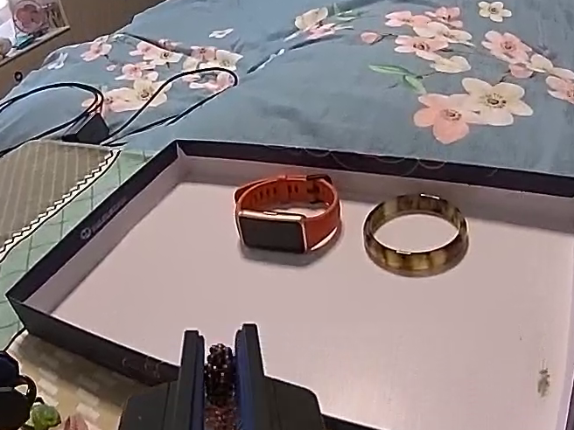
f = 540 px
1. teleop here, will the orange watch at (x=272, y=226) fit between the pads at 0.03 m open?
No.
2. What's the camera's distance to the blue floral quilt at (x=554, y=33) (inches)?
27.8 in or so.
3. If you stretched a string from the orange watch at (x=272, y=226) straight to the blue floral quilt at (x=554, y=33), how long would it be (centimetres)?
71.3 cm
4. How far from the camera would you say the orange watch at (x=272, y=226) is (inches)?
It's 12.3 in away.
